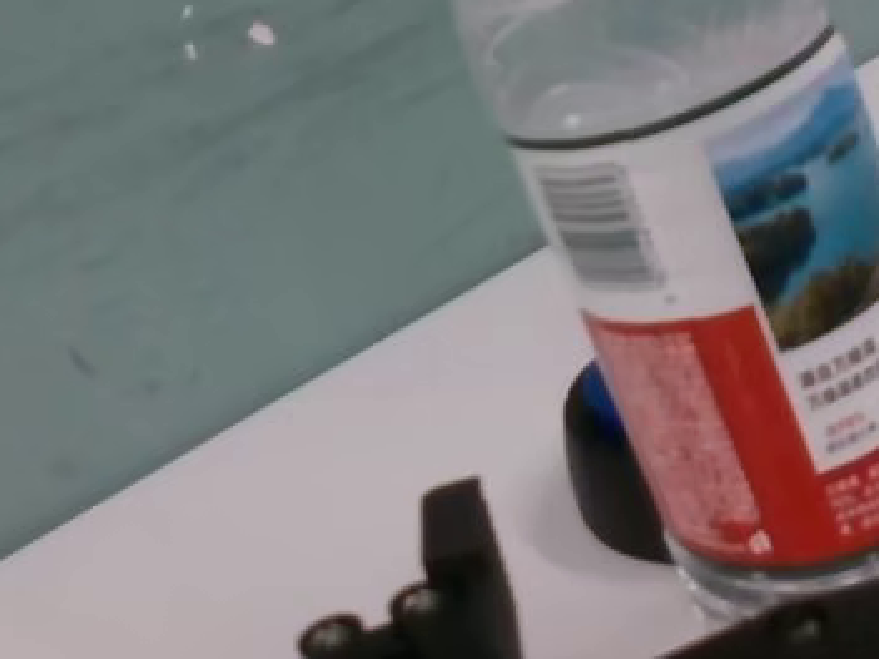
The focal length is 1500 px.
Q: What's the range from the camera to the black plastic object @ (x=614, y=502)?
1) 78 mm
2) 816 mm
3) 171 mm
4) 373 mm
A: 4) 373 mm
